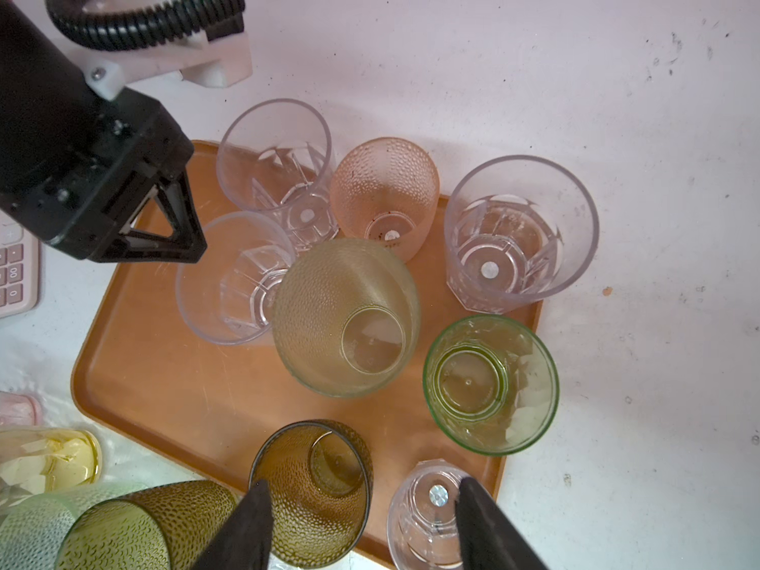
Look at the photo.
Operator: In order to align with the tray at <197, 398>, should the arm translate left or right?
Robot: left
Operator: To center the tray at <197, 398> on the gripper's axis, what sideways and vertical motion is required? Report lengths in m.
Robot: Move the gripper 0.139 m left and 0.120 m down.
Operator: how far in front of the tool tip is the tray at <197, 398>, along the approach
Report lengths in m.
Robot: Around 0.174 m to go.
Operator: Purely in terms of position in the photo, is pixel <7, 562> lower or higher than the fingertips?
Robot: In the photo, pixel <7, 562> appears lower than the fingertips.
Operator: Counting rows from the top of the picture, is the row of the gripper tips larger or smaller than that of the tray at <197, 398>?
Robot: The row number is larger for the gripper tips.
